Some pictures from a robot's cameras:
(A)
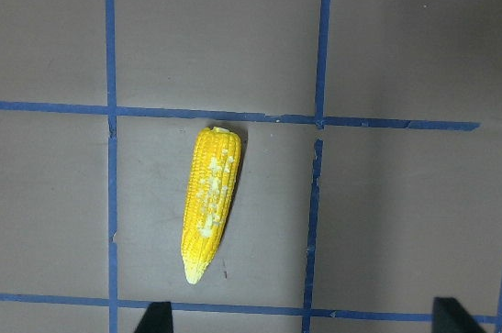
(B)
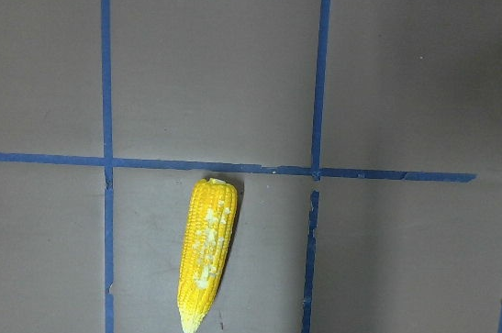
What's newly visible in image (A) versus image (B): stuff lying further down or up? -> down
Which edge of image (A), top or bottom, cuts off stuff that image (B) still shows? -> top
